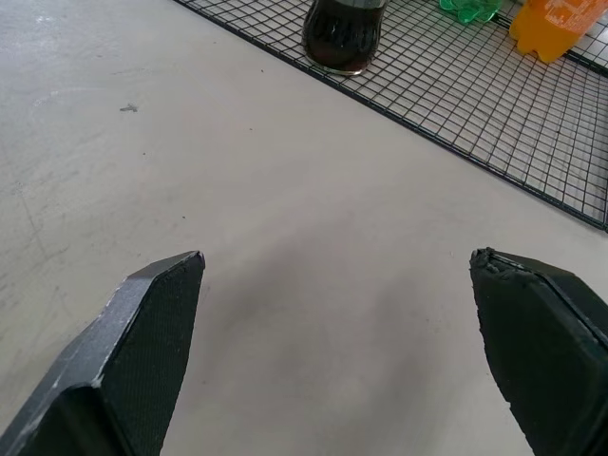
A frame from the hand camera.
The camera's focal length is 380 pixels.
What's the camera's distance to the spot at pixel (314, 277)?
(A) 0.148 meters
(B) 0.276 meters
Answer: (A) 0.148 meters
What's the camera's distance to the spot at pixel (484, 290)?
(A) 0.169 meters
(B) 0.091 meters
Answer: (B) 0.091 meters
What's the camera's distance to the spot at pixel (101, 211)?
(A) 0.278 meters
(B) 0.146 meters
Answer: (B) 0.146 meters
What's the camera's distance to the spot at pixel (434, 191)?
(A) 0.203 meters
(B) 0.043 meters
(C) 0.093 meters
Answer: (A) 0.203 meters
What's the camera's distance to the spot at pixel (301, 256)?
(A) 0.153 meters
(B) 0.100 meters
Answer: (A) 0.153 meters
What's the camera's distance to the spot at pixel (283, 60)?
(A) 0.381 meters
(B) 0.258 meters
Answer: (B) 0.258 meters
